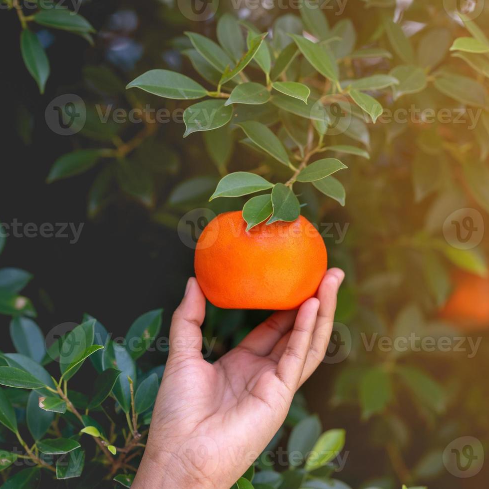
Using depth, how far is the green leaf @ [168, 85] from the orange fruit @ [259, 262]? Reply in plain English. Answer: I'd say 110 millimetres.
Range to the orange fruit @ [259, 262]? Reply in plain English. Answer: Depth: 439 millimetres.
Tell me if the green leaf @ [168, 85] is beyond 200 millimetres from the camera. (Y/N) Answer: Y
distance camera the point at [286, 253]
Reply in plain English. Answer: Looks like 441 millimetres.
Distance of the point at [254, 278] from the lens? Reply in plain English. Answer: The depth is 440 millimetres.
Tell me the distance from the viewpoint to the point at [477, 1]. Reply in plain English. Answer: Around 603 millimetres.
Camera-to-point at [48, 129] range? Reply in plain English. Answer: It's roughly 652 millimetres from the lens.
